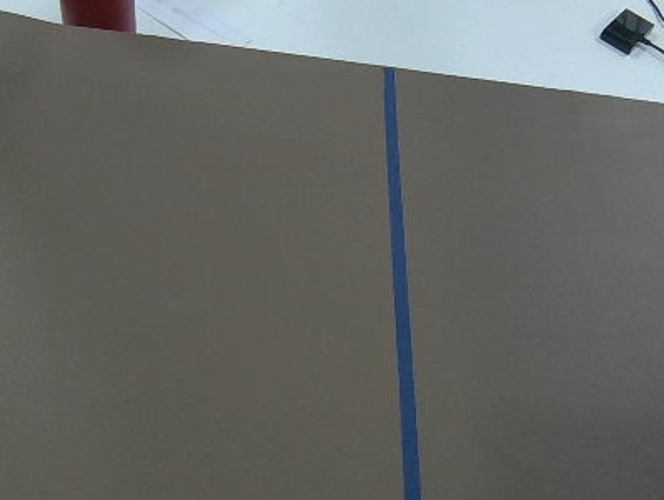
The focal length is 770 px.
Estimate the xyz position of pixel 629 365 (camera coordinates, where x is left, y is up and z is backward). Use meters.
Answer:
(-0.197, -0.076, -0.500)

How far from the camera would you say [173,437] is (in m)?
0.432

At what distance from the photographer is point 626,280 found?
53.5cm

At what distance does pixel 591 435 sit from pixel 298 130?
286 mm

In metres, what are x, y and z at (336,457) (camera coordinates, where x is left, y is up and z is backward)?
(-0.003, -0.118, -0.440)

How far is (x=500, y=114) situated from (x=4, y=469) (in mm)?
418

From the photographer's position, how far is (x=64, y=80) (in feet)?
1.794

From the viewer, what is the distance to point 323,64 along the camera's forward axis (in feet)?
1.955

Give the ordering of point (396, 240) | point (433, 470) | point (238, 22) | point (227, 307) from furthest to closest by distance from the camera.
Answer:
point (238, 22), point (396, 240), point (227, 307), point (433, 470)

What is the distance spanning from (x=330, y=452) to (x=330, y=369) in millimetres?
51

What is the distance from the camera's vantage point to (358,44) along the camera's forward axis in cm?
77.3

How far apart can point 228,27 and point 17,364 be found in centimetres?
42.8

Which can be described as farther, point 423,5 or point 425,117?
point 423,5

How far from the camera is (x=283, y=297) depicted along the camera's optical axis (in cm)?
48.6

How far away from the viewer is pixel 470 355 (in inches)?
19.13

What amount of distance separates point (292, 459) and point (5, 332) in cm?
17.7

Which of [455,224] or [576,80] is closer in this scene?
[455,224]

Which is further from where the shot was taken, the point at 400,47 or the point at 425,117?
the point at 400,47

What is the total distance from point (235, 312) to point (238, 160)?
0.115 meters

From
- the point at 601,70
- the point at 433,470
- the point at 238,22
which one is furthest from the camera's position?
the point at 601,70

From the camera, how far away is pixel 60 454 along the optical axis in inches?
16.46

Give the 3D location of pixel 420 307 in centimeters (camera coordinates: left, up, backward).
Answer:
(-5.7, -3.7, -49.8)

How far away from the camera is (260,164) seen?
53.6cm
